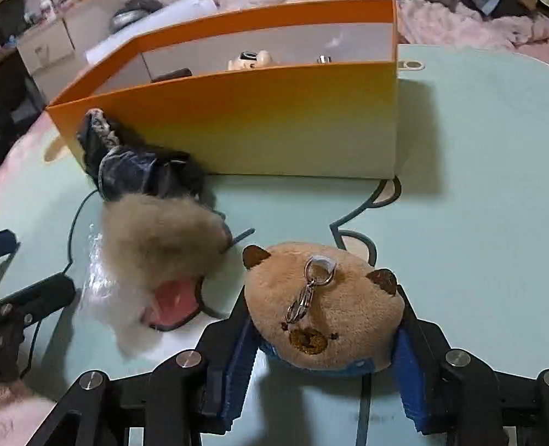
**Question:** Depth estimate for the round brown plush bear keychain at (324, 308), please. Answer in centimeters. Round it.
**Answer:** 9

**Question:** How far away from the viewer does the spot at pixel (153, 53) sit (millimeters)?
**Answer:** 270

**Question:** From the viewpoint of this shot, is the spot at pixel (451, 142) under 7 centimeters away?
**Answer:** no

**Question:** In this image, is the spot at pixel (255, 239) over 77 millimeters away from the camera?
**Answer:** yes

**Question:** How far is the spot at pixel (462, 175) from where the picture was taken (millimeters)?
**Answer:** 159

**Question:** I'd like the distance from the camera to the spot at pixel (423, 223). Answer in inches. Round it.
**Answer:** 6

